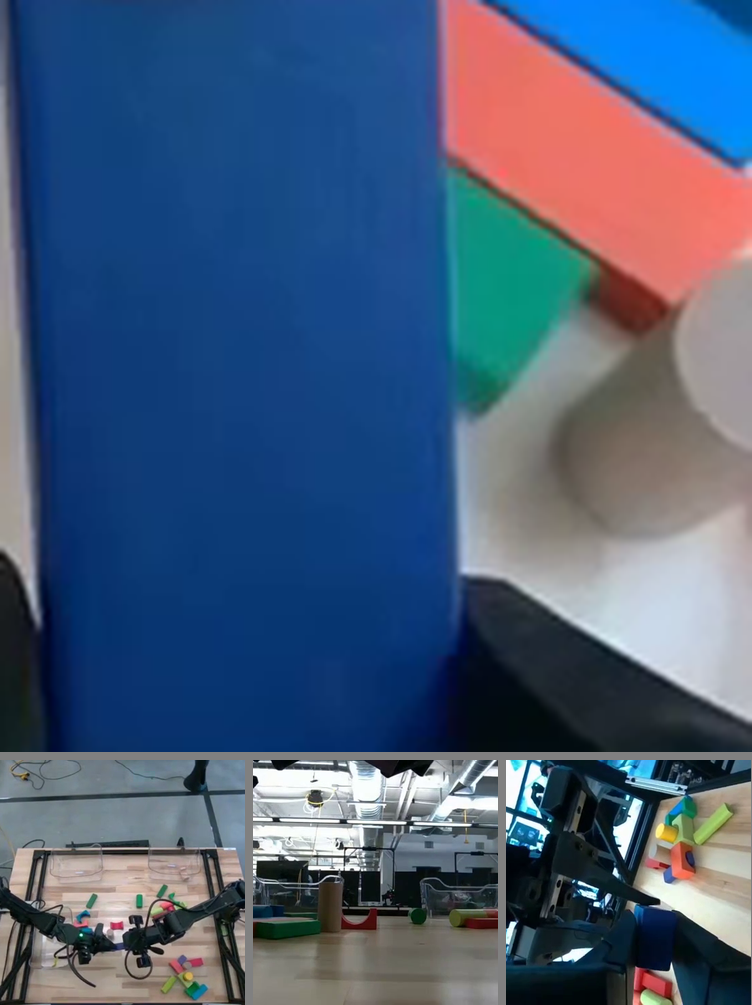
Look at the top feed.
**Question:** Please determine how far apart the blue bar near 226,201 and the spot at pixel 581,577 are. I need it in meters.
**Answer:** Approx. 0.212 meters

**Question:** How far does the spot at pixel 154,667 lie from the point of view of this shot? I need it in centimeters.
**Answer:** Approx. 9.5 centimeters

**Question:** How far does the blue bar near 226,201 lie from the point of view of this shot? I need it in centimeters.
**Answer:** Approx. 9.3 centimeters

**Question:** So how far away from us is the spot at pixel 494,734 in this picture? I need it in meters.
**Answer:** Approx. 0.094 meters

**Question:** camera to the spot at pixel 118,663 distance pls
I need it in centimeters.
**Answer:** Approx. 9.5 centimeters

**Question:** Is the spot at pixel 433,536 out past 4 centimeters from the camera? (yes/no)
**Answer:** Yes

